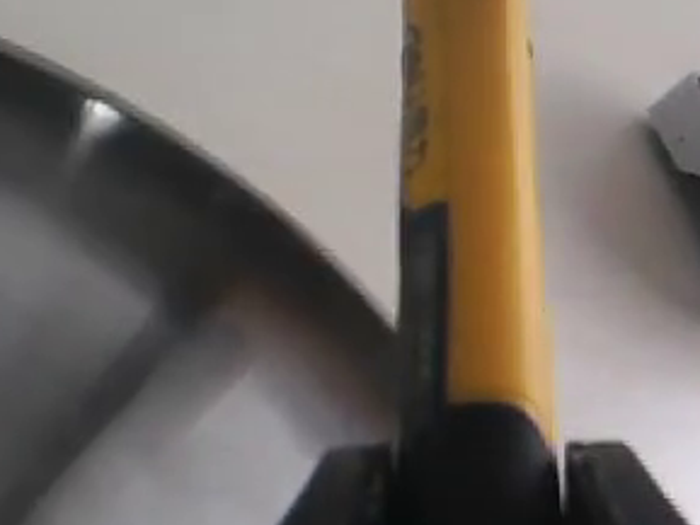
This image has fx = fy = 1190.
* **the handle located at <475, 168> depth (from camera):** 10.9 centimeters
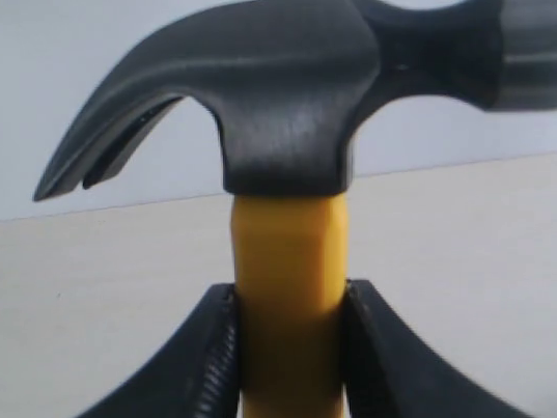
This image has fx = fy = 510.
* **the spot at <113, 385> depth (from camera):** 40.7 centimeters
